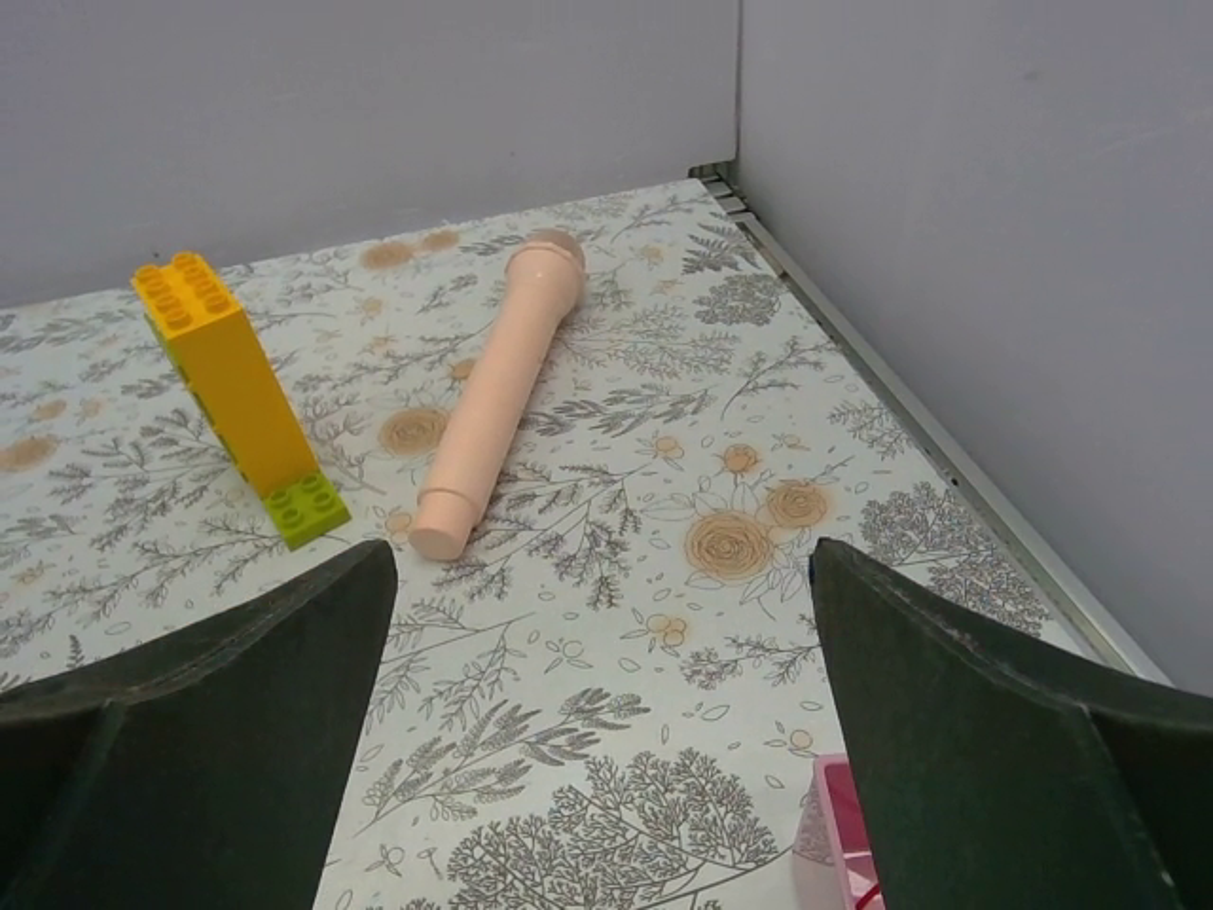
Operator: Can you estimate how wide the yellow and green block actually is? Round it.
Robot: about 3 centimeters
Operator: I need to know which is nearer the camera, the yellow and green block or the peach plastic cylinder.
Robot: the yellow and green block
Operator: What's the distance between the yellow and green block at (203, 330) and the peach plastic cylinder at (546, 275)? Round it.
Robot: about 19 centimeters
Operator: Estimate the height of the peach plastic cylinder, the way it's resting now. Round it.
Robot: about 4 centimeters
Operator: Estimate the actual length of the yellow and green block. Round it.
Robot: about 14 centimeters
